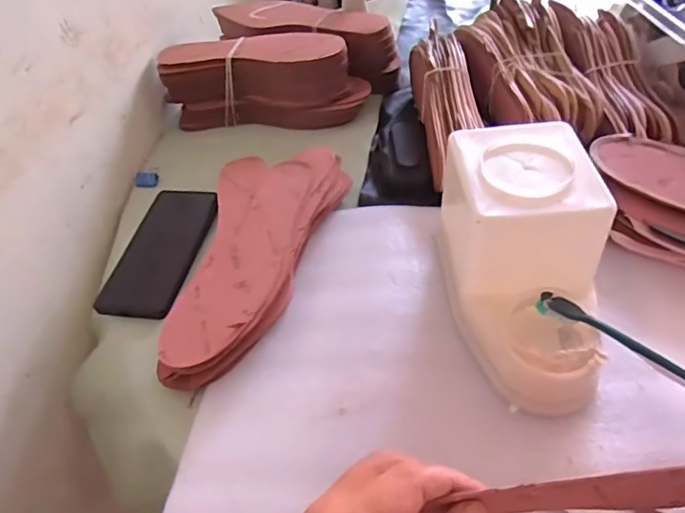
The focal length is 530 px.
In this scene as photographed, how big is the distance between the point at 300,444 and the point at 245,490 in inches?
1.80

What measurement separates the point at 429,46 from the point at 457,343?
36.6cm

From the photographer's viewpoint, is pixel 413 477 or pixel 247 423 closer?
pixel 413 477

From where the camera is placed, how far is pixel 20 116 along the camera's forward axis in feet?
1.572

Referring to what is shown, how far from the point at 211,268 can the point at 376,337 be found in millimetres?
162

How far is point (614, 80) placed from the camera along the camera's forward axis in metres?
0.573

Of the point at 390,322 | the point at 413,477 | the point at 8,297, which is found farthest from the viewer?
the point at 8,297

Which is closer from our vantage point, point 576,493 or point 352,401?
point 576,493

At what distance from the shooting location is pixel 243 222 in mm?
510

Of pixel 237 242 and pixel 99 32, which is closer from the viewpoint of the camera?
pixel 237 242

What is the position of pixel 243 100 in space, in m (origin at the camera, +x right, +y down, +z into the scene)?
(-0.125, -0.197, 0.673)

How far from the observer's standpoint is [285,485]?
0.354m

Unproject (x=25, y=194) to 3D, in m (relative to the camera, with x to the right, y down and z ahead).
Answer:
(-0.293, -0.057, 0.492)

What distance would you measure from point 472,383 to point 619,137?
287 mm

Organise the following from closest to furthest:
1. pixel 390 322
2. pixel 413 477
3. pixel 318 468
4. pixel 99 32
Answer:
pixel 413 477, pixel 318 468, pixel 390 322, pixel 99 32

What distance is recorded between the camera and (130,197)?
24.84 inches

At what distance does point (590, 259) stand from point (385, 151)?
0.267 metres

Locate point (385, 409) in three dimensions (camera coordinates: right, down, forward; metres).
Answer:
(0.031, 0.110, 0.384)

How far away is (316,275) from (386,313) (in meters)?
0.081

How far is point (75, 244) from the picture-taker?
0.558 metres

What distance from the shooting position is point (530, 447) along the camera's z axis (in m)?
0.361

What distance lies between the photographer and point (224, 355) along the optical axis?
422 millimetres

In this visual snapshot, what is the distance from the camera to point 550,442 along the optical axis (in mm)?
362
